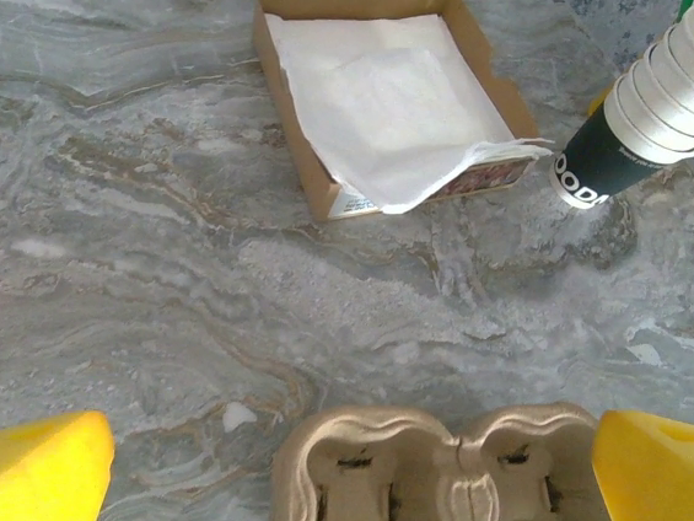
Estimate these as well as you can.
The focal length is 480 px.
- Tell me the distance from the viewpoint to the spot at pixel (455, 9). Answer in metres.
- Approximately 0.498 m.
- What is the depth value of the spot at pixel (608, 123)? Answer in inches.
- 16.2 in, roughly.
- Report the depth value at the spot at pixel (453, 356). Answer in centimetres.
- The spot at pixel (453, 356) sits about 38.3 cm away.
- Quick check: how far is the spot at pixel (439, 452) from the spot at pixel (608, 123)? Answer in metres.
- Roughly 0.313 m.
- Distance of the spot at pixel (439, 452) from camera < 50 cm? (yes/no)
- Yes.
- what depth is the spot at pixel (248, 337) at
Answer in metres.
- Roughly 0.345 m from the viewpoint.
